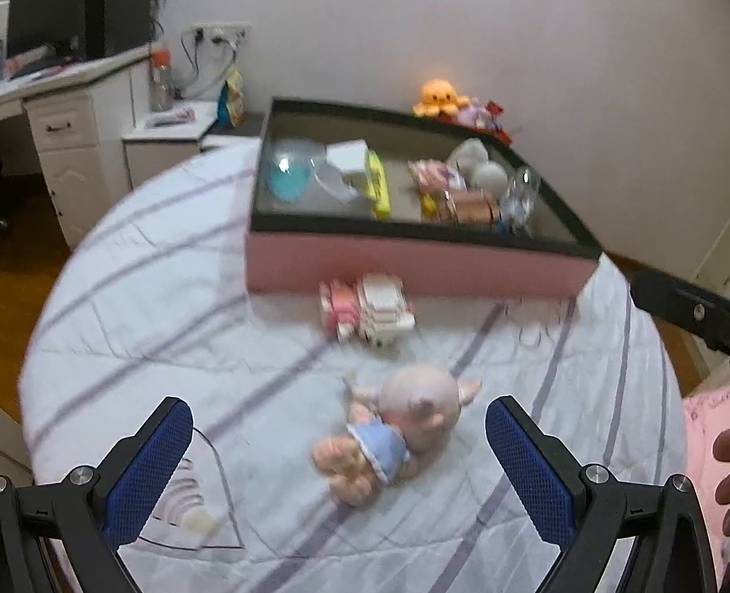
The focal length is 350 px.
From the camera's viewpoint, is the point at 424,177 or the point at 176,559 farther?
the point at 424,177

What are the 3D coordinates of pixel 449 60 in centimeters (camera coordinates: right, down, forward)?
(35.7, -93.8, 115.6)

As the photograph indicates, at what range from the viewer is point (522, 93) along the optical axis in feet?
4.075

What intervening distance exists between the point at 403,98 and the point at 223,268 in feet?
4.406

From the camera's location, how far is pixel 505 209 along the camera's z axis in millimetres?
302

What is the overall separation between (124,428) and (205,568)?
0.077m

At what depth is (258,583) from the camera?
10.4 cm

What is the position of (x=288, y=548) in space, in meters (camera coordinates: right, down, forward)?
(-0.030, 0.106, 0.118)

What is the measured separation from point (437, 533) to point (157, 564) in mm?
125

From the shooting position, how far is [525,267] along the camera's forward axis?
244 mm

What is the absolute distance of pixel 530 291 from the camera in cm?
26.7

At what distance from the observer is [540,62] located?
1.129 metres

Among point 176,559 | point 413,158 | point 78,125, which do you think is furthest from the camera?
point 78,125

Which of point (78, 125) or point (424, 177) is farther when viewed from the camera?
point (78, 125)

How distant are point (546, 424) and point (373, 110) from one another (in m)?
0.351

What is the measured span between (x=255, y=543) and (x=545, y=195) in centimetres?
37.1

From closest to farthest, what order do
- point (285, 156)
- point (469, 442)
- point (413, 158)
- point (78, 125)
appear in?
1. point (469, 442)
2. point (285, 156)
3. point (413, 158)
4. point (78, 125)

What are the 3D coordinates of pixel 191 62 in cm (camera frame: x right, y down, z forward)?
(-67.2, -94.3, 105.4)

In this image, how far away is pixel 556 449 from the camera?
7.6 centimetres

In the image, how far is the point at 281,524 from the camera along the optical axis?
0.125m

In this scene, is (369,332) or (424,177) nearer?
(369,332)

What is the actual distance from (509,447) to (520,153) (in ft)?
5.546

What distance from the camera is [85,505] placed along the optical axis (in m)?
0.046
